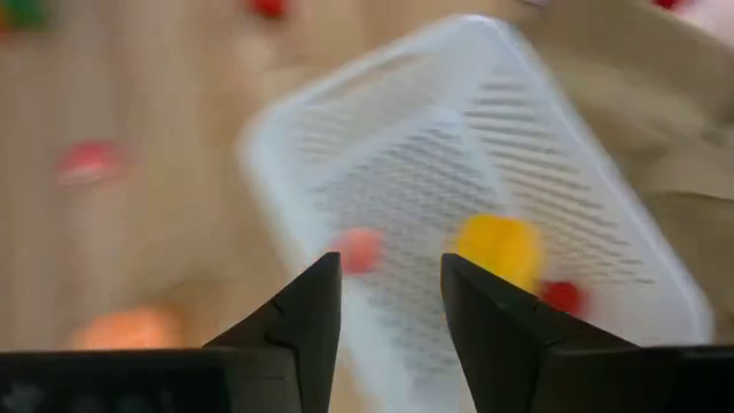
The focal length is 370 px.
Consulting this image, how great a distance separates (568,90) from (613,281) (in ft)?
0.408

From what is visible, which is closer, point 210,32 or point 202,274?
point 202,274

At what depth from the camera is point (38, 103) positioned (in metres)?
0.271

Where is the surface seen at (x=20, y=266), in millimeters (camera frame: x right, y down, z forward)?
(-231, 41, 247)

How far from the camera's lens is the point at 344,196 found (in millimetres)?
257

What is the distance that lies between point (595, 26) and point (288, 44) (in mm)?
224

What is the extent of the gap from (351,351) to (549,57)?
0.243 m

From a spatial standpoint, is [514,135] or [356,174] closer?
[514,135]

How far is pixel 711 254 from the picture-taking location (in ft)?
0.771

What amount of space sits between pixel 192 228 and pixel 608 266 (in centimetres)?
25.7

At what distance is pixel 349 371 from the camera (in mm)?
237

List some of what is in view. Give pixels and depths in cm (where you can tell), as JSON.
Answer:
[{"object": "pink berry", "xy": [361, 248], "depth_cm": 24.5}, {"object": "red berry", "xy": [562, 296]}, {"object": "yellow pepper", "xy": [499, 247], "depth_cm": 22.1}]

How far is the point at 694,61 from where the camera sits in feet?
0.861

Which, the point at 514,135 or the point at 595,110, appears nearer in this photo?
the point at 514,135

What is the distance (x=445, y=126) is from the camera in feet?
0.872

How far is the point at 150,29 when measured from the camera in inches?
11.22

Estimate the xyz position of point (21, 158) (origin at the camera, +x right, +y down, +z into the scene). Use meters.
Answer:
(-0.244, -0.032, 0.262)

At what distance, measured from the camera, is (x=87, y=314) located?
0.242 m
